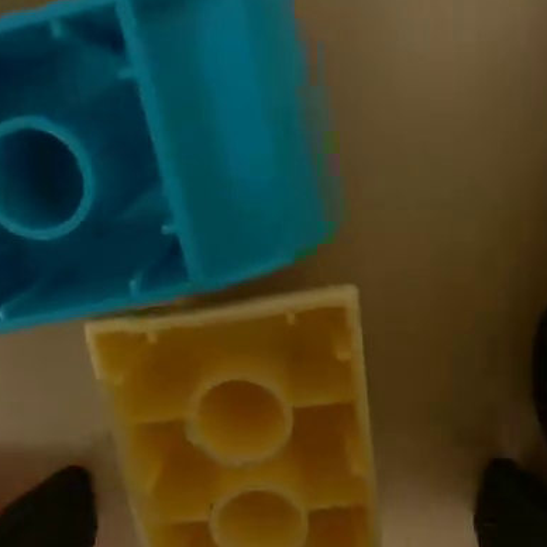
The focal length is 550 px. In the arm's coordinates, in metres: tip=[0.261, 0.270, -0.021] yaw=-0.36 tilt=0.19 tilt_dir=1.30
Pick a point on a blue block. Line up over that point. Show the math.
Blue block: pixel (229, 133)
Where the gripper would land: (287, 494)
Gap right in the image: about -0.005 m
Gap up in the image: about 0.059 m
Image right, in the arm's axes = (cos(yaw), sin(yaw)) = (cos(-0.36), sin(-0.36)) = (0.936, -0.352)
Image up, in the arm's axes = (-sin(yaw), cos(yaw)) = (0.352, 0.936)
Move = gap right * image right + gap up * image up = -0.005 * (0.936, -0.352) + 0.059 * (0.352, 0.936) = (0.016, 0.057) m
Target = tip + move = (0.261, 0.270) + (0.016, 0.057) = (0.277, 0.327) m
Distance to move = sqrt(0.016^2 + 0.057^2) = 0.059 m
Lined up already (within 0.02 m)? 0.059 >= 0.02, so no
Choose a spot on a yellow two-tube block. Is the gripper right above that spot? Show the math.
Yellow two-tube block: pixel (244, 465)
Where the gripper would land: (287, 494)
Gap right in the image: about -0.005 m
Gap up in the image: about 0.016 m
Image right, in the arm's axes = (cos(yaw), sin(yaw)) = (cos(-0.36), sin(-0.36)) = (0.936, -0.352)
Image up, in the arm's axes = (-sin(yaw), cos(yaw)) = (0.352, 0.936)
Move = gap right * image right + gap up * image up = -0.005 * (0.936, -0.352) + 0.016 * (0.352, 0.936) = (0.001, 0.017) m
Target = tip + move = (0.261, 0.270) + (0.001, 0.017) = (0.262, 0.287) m
Distance to move = sqrt(0.001^2 + 0.017^2) = 0.017 m
Lined up (within 0.02 m)? 0.017 < 0.02, so yes
